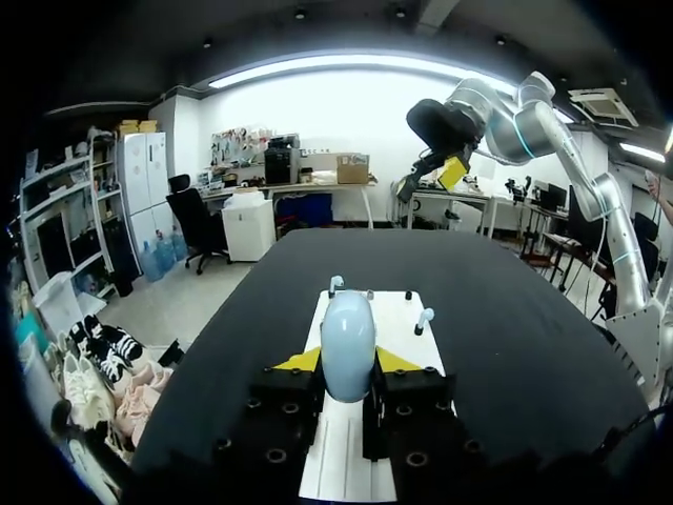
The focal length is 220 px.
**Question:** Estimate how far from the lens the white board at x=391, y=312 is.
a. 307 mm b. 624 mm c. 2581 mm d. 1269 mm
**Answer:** a

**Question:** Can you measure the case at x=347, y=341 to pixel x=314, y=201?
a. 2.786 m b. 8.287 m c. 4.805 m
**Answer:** a

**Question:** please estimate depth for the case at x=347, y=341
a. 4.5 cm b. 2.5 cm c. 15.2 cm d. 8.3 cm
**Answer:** d

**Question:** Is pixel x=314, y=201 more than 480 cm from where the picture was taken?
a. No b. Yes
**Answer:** a

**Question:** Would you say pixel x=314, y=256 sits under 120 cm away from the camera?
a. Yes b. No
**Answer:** a

